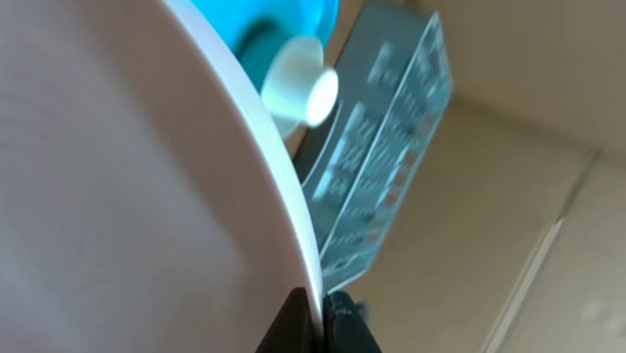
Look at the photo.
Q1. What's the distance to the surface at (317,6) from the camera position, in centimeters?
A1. approx. 52.1 cm

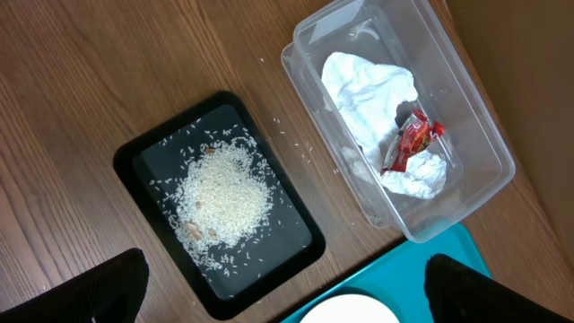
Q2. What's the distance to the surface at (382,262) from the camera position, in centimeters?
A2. approx. 46.5 cm

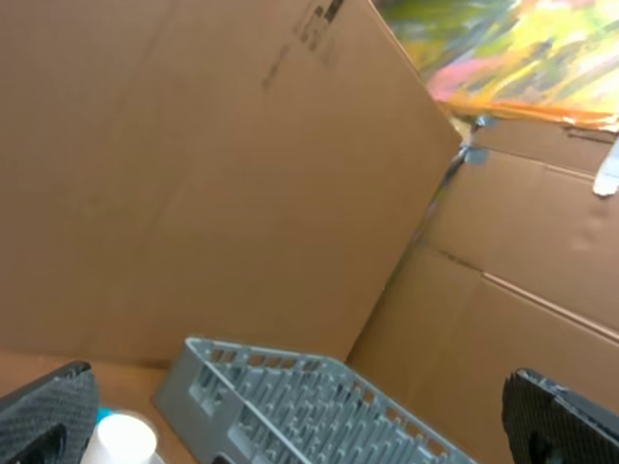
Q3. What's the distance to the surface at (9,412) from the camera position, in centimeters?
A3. approx. 6.7 cm

